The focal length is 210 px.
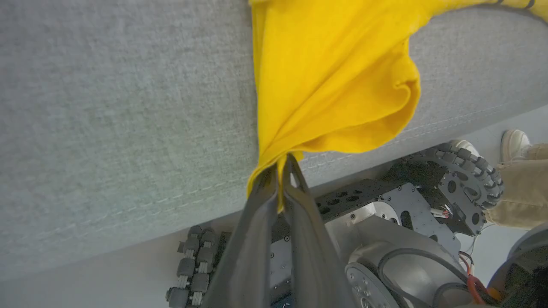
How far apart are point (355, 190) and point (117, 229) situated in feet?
1.18

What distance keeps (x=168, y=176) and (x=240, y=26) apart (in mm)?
73

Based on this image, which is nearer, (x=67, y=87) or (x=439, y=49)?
(x=67, y=87)

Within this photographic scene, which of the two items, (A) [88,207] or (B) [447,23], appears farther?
(B) [447,23]

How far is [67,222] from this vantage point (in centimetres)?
8.5

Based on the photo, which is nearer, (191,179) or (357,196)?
(191,179)

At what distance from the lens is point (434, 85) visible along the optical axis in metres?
0.13

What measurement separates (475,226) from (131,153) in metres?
0.63

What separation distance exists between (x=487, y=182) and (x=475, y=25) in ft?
1.38

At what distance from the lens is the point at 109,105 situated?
79 millimetres

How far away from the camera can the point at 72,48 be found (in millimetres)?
72

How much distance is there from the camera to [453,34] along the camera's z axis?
0.408 feet

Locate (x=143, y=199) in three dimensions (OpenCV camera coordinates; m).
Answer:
(-0.060, 0.024, 0.095)

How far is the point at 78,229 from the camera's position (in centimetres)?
8.8

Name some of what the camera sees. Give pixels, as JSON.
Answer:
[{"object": "garment", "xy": [334, 85]}]

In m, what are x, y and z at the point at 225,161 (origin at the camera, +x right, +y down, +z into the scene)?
(-0.023, 0.007, 0.102)

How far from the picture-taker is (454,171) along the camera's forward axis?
399 mm

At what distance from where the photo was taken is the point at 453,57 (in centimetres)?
13.0
